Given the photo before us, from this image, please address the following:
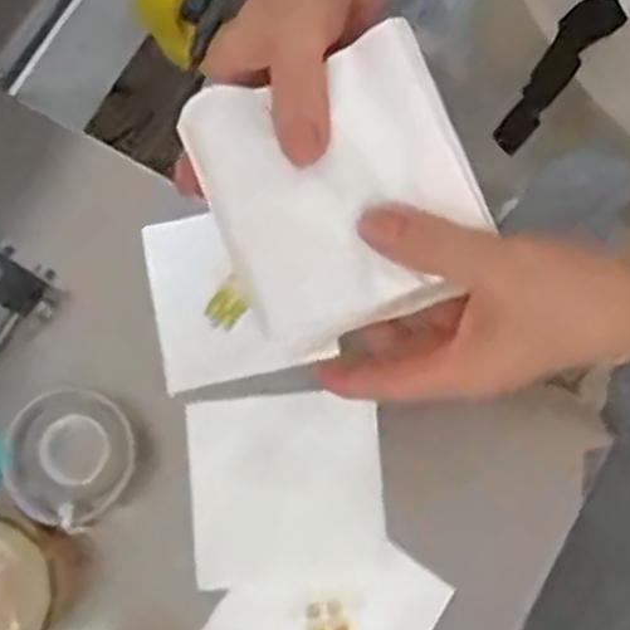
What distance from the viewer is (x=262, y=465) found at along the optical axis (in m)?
0.62

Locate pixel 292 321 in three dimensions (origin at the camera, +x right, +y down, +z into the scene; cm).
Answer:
(-1.0, 0.2, 42.7)

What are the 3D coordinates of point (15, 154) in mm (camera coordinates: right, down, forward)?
(-216, -117, 692)

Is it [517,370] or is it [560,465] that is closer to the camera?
[517,370]

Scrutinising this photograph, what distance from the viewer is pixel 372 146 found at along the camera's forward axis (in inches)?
16.85

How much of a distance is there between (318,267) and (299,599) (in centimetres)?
26.3

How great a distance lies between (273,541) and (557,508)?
18.1 cm

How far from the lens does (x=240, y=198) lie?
1.435 feet

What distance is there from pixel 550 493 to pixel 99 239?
38.0 cm

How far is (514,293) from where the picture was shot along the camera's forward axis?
41.1 cm

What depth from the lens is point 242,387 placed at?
63.6 centimetres

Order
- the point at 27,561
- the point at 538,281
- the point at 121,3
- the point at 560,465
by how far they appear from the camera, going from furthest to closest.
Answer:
1. the point at 121,3
2. the point at 560,465
3. the point at 27,561
4. the point at 538,281

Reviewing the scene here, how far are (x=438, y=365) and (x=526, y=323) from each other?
44 millimetres

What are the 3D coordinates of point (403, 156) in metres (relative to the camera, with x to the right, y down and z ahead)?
(0.039, -0.070, 0.420)

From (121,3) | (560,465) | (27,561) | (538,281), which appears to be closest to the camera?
(538,281)

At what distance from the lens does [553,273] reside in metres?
0.41

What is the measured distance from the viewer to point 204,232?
0.66 meters

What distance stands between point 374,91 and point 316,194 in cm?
5.3

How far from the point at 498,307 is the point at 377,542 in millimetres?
253

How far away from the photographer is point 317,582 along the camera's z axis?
0.61 m

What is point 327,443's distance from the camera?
62.7cm

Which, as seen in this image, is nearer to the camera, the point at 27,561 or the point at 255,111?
the point at 255,111
